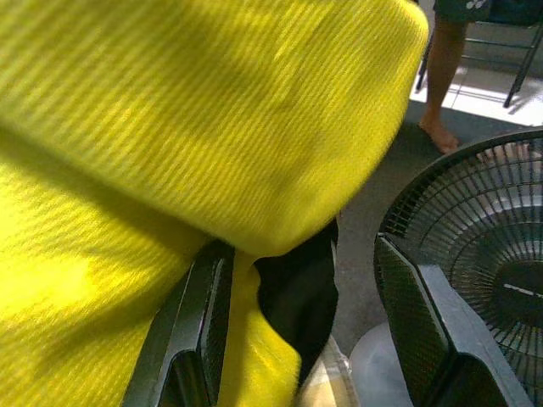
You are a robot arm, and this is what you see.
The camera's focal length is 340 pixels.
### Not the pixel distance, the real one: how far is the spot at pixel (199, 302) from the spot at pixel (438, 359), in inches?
Around 2.0 inches.

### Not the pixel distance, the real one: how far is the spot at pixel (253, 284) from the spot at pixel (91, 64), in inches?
Around 4.5 inches.

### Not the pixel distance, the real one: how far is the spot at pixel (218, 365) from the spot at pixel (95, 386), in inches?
Around 1.1 inches.

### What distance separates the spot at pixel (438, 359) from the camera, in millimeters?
Around 68 millimeters.

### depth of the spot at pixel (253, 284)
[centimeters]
Around 15.1 centimeters.

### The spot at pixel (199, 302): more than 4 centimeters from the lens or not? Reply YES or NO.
YES.

